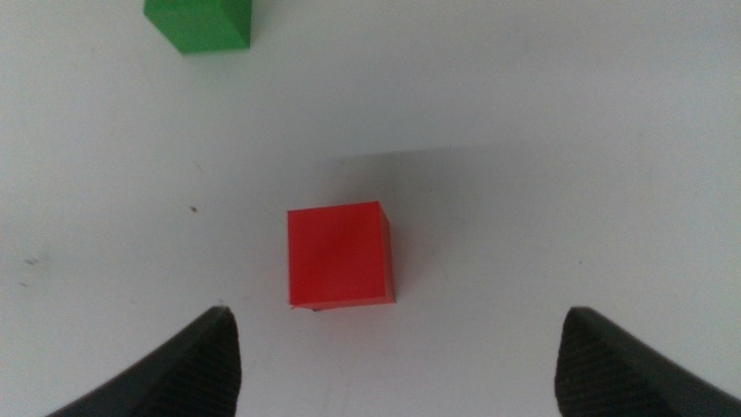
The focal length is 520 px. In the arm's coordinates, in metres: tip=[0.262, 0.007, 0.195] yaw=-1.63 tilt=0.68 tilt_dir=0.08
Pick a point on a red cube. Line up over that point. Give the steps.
Red cube: pixel (340, 277)
Spot straight below the gripper: (421, 373)
Gap right in the image ~ -0.037 m
Gap up in the image ~ 0.044 m
Image right, in the arm's axes = (cos(yaw), sin(yaw)) = (cos(-1.63), sin(-1.63)) = (-0.059, -0.998)
Image up, in the arm's axes = (-sin(yaw), cos(yaw)) = (0.998, -0.059)
Move = gap right * image right + gap up * image up = -0.037 * (-0.059, -0.998) + 0.044 * (0.998, -0.059) = (0.046, 0.034) m
New position = tip + move = (0.262, 0.007) + (0.046, 0.034) = (0.308, 0.041) m
Distance to move = sqrt(0.046**2 + 0.034**2) = 0.057 m
Lined up before the move (within 0.02 m)? 0.057 >= 0.02, so no
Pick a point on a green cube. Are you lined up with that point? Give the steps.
Green cube: pixel (204, 24)
Spot straight below the gripper: (421, 373)
Gap right in the image ~ -0.130 m
Gap up in the image ~ 0.214 m
Image right, in the arm's axes = (cos(yaw), sin(yaw)) = (cos(-1.63), sin(-1.63)) = (-0.059, -0.998)
Image up, in the arm's axes = (-sin(yaw), cos(yaw)) = (0.998, -0.059)
Move = gap right * image right + gap up * image up = -0.130 * (-0.059, -0.998) + 0.214 * (0.998, -0.059) = (0.221, 0.117) m
New position = tip + move = (0.262, 0.007) + (0.221, 0.117) = (0.483, 0.124) m
Distance to move = sqrt(0.221**2 + 0.117**2) = 0.250 m
Lined up (within 0.02 m)? 0.250 >= 0.02, so no
